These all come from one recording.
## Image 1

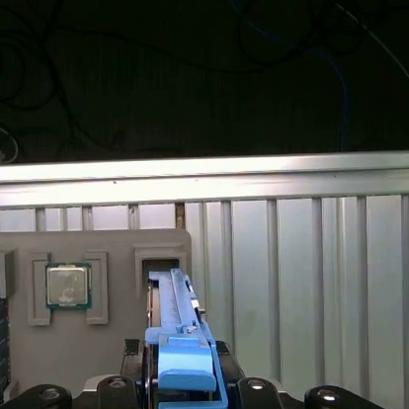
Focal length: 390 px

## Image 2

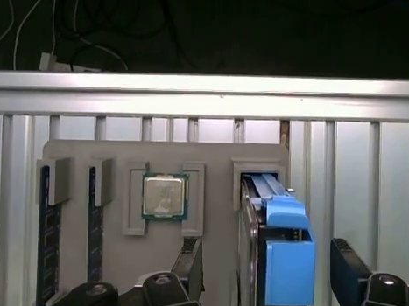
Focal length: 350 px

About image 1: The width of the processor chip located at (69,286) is 4 centimetres.
